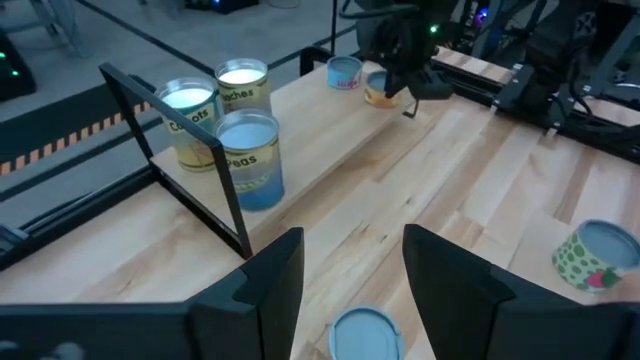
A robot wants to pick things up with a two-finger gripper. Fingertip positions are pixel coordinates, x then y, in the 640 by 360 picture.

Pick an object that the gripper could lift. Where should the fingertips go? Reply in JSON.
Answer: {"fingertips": [[321, 76], [366, 79]]}

